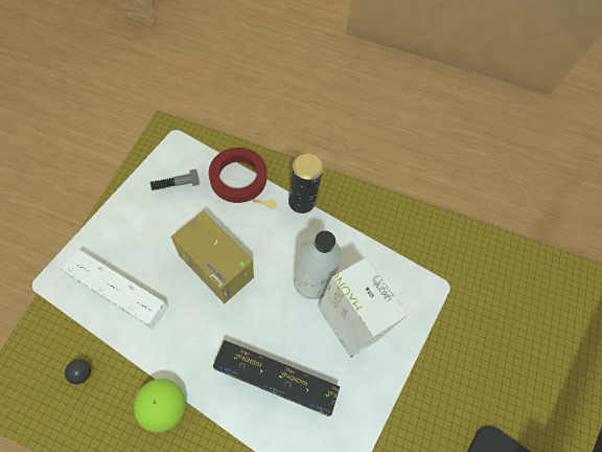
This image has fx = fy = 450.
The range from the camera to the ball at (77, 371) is 678 mm.
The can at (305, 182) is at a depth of 768 mm.
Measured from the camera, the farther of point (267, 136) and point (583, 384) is point (267, 136).
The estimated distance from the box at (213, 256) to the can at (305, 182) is 200 mm.
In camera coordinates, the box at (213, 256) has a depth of 728 mm.
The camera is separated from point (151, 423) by 635 mm.
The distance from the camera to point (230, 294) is 769 mm.
